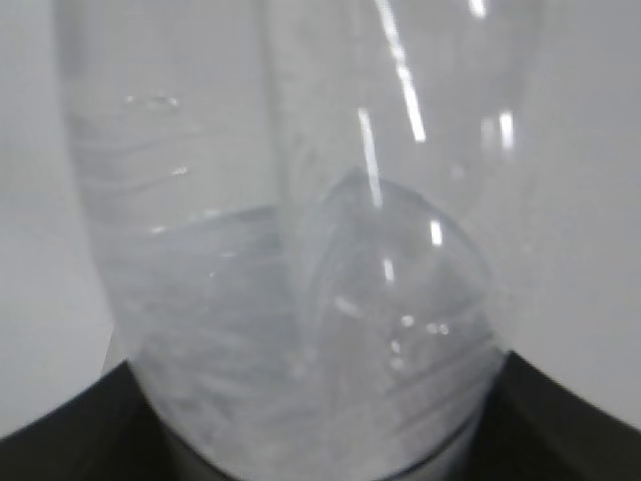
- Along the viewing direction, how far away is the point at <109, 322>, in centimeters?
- 48.7 centimeters
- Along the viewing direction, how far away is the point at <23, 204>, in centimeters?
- 38.5 centimeters
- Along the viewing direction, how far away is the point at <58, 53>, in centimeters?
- 42.4 centimeters
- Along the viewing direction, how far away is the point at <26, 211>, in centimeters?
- 38.7 centimeters
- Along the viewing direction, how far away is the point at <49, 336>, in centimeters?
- 40.7 centimeters
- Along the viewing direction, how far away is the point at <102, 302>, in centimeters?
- 47.9 centimeters
